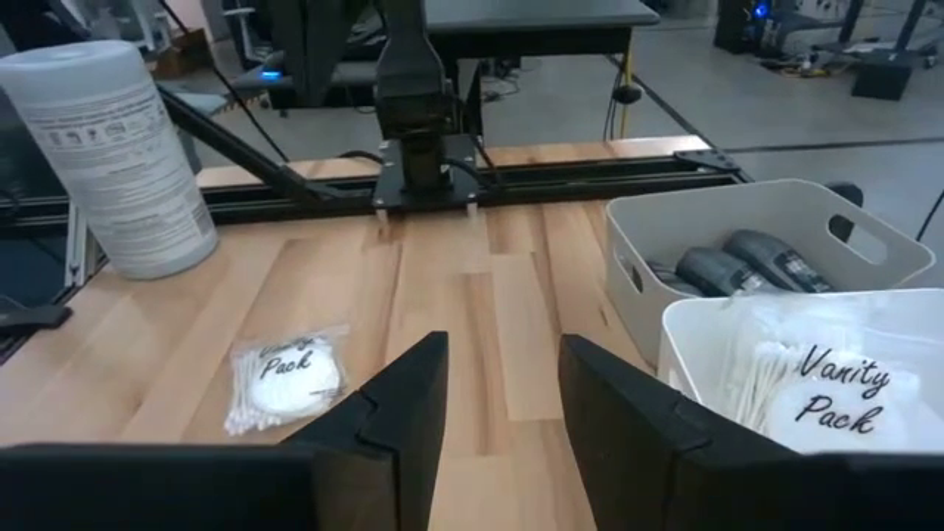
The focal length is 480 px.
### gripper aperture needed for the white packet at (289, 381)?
Around 3.2 inches, I'd say.

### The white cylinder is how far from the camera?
Somewhere near 15.5 inches.

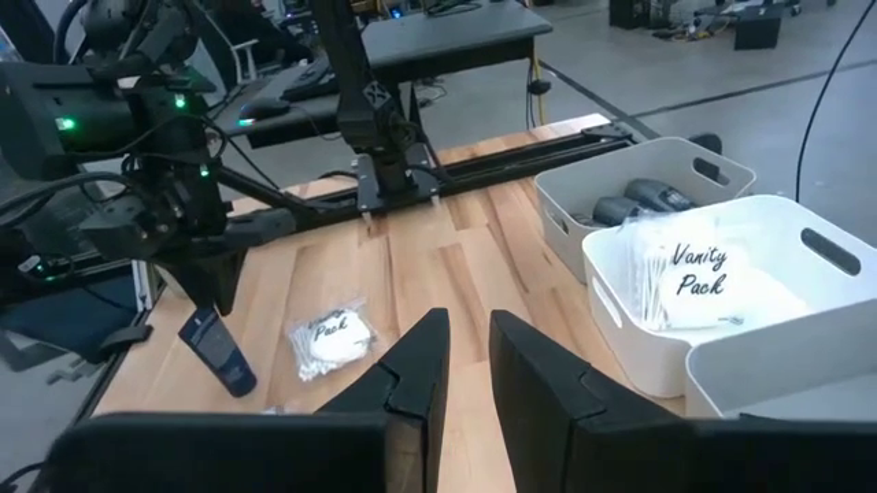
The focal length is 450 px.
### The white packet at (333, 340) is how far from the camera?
Somewhere near 17.6 inches.

